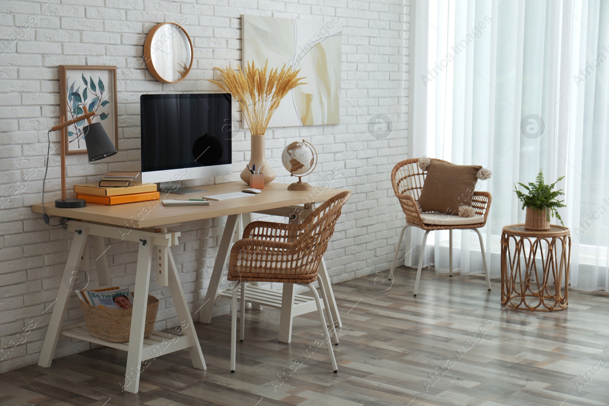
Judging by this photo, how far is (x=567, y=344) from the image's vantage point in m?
3.31

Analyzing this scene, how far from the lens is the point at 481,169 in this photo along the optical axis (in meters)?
4.36

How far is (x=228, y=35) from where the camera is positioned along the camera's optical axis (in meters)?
3.74

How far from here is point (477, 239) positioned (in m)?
4.82

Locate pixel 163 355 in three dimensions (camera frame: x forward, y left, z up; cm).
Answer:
(321, 67, -73)

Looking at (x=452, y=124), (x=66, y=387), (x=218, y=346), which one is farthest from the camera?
(x=452, y=124)

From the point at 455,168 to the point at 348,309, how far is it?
1266 mm

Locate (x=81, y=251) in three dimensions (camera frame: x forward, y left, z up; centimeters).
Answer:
(299, 99, -21)

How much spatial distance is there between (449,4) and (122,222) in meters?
3.08

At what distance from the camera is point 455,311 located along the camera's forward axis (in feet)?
12.8

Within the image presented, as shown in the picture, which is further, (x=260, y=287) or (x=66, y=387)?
(x=260, y=287)

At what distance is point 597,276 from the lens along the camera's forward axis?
14.1ft

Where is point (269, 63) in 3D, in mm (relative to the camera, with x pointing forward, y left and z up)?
(3936, 205, 811)

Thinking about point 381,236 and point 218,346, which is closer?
point 218,346

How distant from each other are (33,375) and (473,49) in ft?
11.2

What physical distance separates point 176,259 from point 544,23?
2.77m

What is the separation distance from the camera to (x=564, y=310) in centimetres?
391

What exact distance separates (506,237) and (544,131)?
34.3 inches

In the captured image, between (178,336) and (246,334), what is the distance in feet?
1.54

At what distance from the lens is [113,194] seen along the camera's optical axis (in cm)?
296

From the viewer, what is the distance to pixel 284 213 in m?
3.50

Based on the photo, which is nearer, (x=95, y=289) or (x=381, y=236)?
(x=95, y=289)

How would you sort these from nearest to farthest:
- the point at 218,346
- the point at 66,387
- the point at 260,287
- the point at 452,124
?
the point at 66,387 < the point at 218,346 < the point at 260,287 < the point at 452,124
